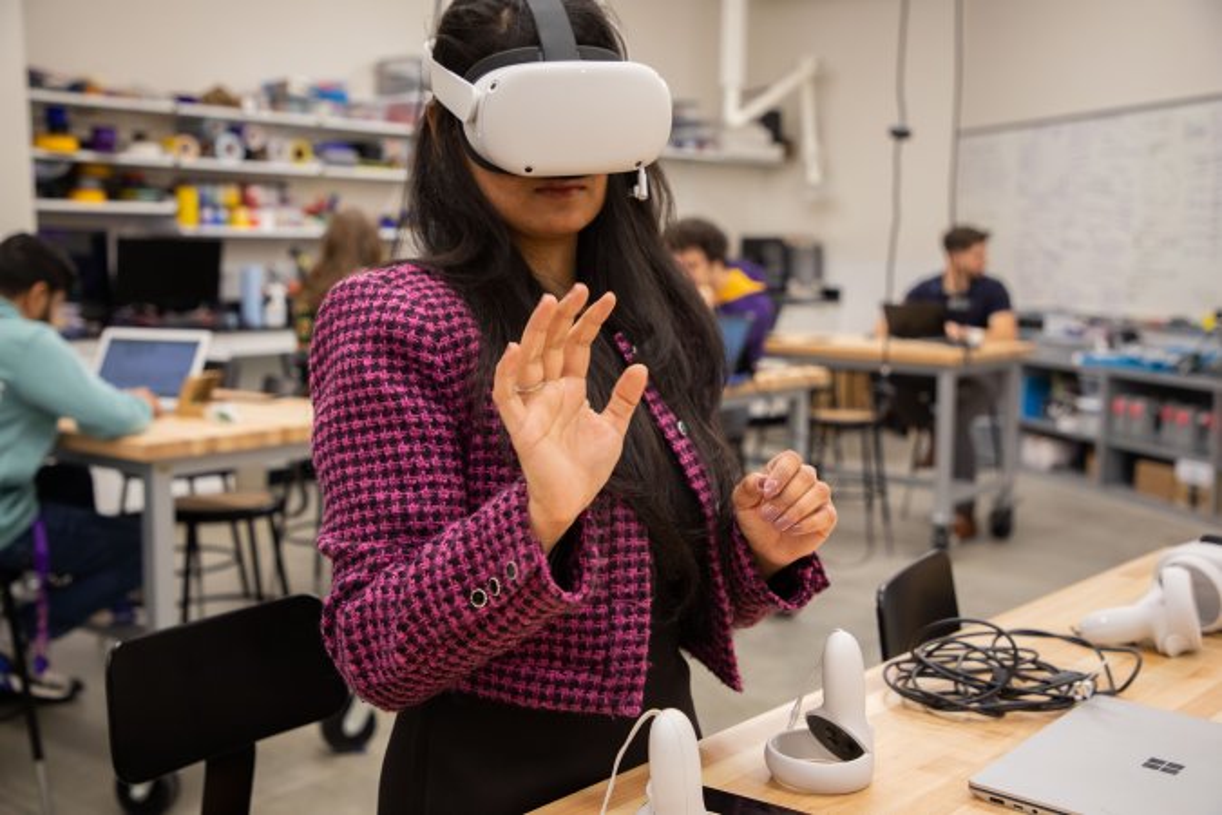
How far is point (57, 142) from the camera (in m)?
5.293
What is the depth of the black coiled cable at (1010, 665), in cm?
139.3
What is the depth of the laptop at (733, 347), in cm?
422.7
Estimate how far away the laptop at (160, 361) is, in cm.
358.8
